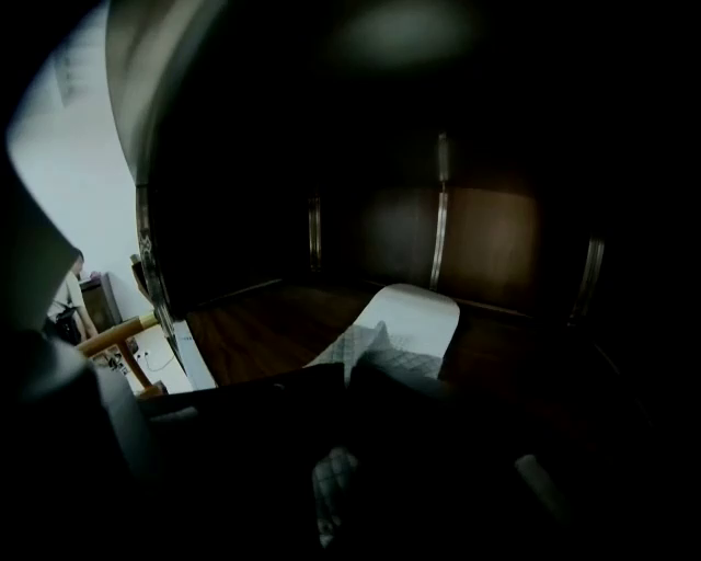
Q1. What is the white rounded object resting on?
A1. a dark brown wooden surface

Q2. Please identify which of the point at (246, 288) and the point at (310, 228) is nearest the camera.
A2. the point at (246, 288)

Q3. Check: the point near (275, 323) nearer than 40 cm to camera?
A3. yes

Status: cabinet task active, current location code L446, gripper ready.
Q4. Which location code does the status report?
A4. L446

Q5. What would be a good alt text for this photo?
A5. A dim view into a dark wooden compartment holding a pale rounded object, with a bright room at the left.

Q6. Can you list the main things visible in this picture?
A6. dark wooden compartment, white rounded panel, quilted grey material, wooden frame, person

